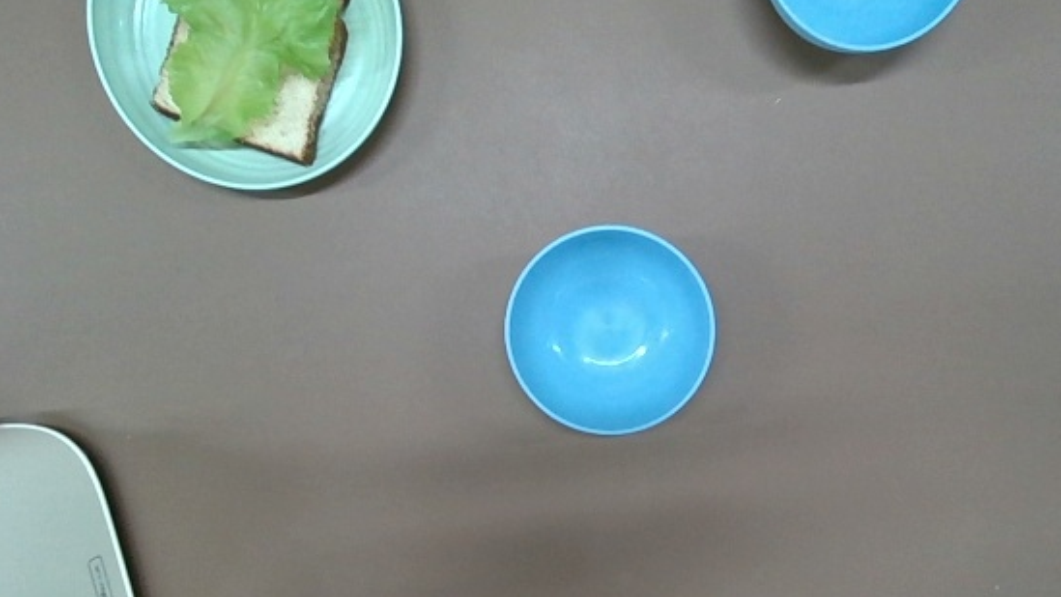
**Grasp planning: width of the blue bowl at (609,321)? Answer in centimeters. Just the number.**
13.9

